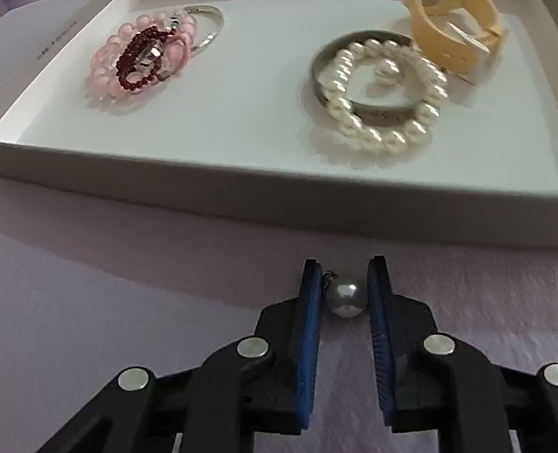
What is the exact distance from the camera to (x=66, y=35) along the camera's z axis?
23.3 cm

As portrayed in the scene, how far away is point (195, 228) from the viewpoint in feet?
0.501

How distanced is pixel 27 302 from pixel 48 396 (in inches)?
1.77

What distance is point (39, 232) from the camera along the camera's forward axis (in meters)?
0.169

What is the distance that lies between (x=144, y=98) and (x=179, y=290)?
12.1 cm

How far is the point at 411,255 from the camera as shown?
0.129 m

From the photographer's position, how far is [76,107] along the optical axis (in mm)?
216

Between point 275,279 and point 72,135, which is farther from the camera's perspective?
point 72,135

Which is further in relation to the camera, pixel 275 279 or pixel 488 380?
pixel 275 279

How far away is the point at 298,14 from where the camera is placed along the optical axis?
0.741 ft

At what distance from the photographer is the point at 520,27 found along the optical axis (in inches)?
7.30

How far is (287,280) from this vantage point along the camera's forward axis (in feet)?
0.442

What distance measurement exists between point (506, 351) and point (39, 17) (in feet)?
1.708

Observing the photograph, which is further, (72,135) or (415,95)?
(72,135)

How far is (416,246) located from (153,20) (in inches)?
9.13

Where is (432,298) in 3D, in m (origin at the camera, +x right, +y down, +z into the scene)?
(0.050, 0.025, 0.121)

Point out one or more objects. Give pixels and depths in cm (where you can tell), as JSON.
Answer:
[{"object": "grey bangle", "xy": [327, 60]}, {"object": "grey pearl earring", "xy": [347, 299], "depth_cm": 12.0}, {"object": "grey tray", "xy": [296, 199], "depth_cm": 12.4}, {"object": "silver bangle", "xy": [210, 31]}, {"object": "white pearl bracelet", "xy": [385, 126]}, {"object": "loose pearl", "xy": [388, 70], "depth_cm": 17.0}]

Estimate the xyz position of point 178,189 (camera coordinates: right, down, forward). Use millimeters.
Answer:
(-37, -13, 139)
